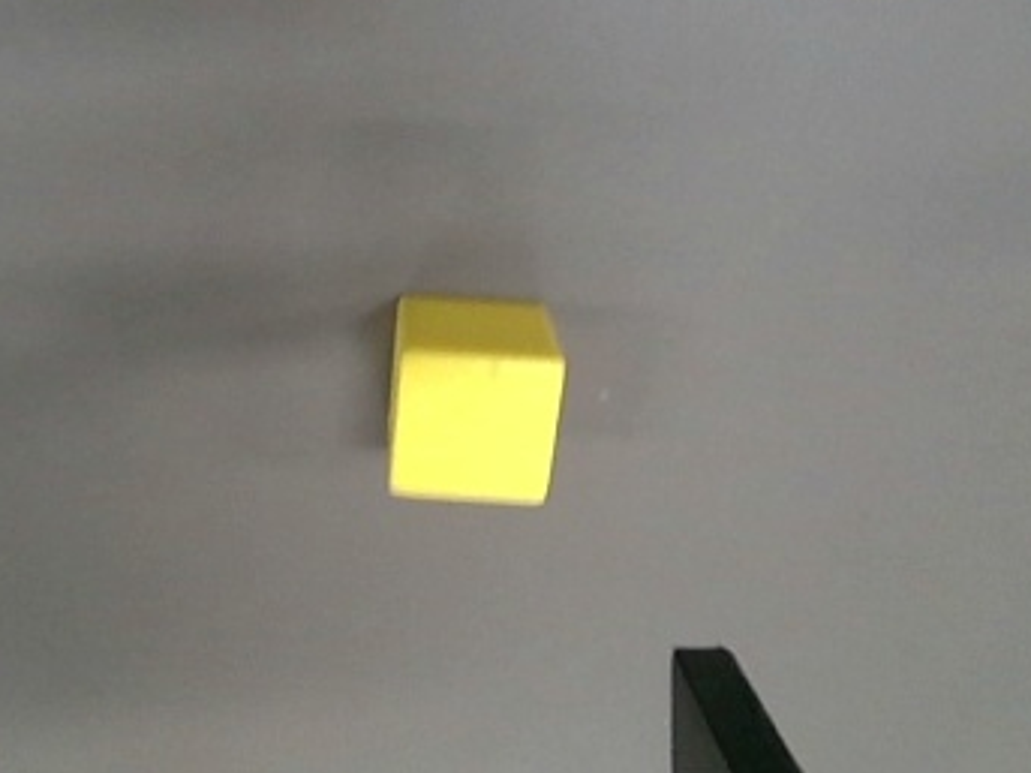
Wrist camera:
[request] Planning a pinch grasp on the block: how wide is it?
[reply] 5.2 cm
